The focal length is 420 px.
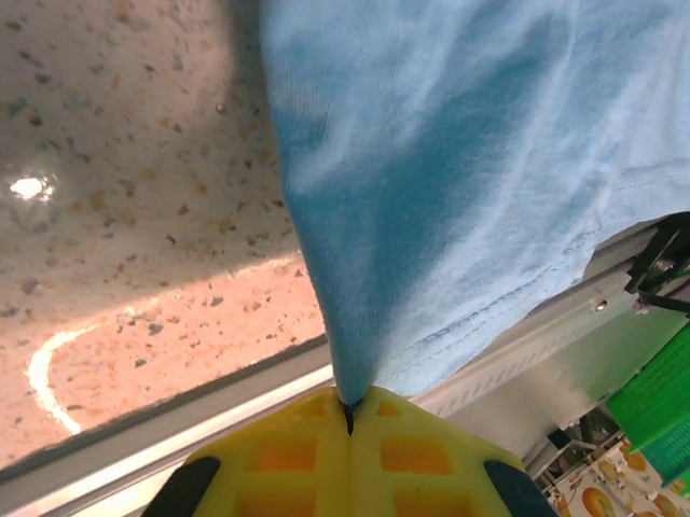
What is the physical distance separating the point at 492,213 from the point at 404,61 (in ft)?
0.168

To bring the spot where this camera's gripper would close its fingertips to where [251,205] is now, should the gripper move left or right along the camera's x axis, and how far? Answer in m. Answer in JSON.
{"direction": "left", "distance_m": 0.023}

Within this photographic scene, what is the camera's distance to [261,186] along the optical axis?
9.7 centimetres

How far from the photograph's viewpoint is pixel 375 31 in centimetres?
8.1

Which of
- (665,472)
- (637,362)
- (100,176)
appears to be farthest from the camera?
(665,472)

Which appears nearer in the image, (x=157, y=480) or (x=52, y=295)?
(x=52, y=295)

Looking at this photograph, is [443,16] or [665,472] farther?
[665,472]

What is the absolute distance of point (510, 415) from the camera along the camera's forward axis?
41.0 centimetres

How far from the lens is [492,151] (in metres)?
0.108

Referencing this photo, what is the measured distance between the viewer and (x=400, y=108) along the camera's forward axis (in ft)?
0.310

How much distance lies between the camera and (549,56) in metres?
0.102

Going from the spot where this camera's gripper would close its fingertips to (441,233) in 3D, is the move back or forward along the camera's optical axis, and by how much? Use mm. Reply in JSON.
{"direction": "forward", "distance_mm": 20}

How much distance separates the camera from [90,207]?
80mm

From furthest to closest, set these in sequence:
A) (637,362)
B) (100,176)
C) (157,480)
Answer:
(637,362) > (157,480) > (100,176)

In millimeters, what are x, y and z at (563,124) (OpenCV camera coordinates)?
(65, -40, 124)

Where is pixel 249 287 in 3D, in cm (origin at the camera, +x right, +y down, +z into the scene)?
(-2.6, 0.8, 11.6)

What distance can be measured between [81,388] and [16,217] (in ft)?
0.176

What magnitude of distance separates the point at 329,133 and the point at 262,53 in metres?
0.020

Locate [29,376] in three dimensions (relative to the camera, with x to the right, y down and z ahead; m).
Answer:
(-0.074, 0.028, 0.098)

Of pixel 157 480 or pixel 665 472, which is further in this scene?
pixel 665 472

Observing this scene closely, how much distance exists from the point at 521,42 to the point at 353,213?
0.057 metres

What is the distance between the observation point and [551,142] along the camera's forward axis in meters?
0.126

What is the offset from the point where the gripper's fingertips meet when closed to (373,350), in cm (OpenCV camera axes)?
(0.6, -1.1, 1.2)

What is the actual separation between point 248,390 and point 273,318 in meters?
0.034

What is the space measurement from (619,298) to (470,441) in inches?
13.04

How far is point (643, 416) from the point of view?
77.1 cm

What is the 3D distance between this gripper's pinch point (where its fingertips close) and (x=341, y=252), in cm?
3.6
